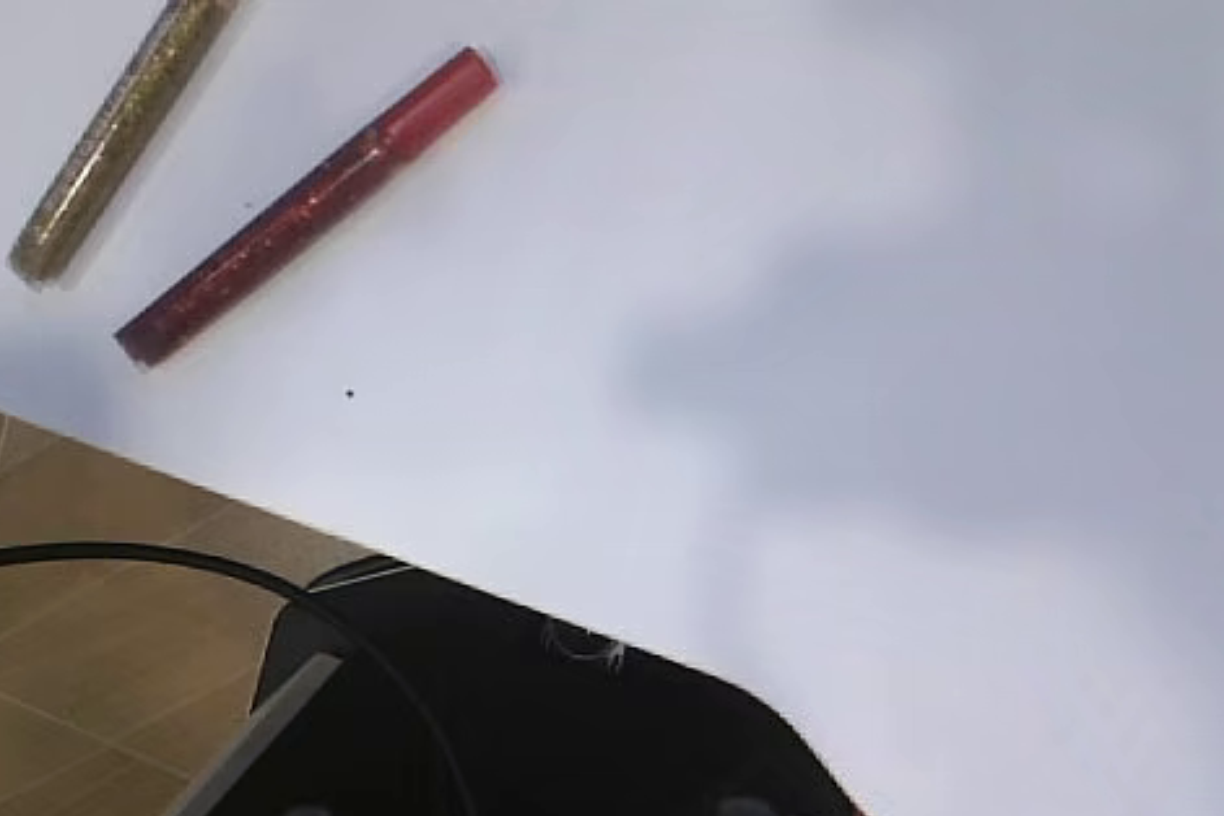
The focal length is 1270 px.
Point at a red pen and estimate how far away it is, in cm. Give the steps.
Pixel: (349, 175)
Edge pixels: (132, 354), (487, 62)
Size in pixels = sqrt((487 - 132)^2 + (354 - 62)^2) = 460 px
True size ≈ 13.0 cm
Depth = focal length * true size / size in pixels = 1270 * 13.0 / 460 = 35.9 cm
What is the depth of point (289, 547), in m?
1.227
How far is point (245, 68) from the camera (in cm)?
36.2
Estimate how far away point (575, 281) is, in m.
0.334
